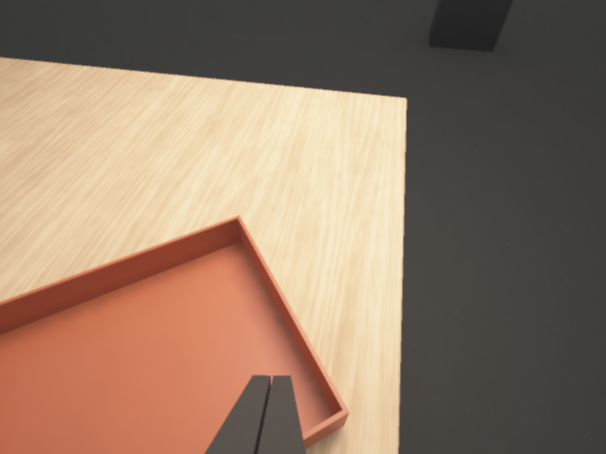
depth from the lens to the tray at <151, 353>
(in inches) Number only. 13.2
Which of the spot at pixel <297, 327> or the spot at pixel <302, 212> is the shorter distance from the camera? spot at pixel <297, 327>
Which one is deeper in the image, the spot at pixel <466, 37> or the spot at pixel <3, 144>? spot at pixel <466, 37>
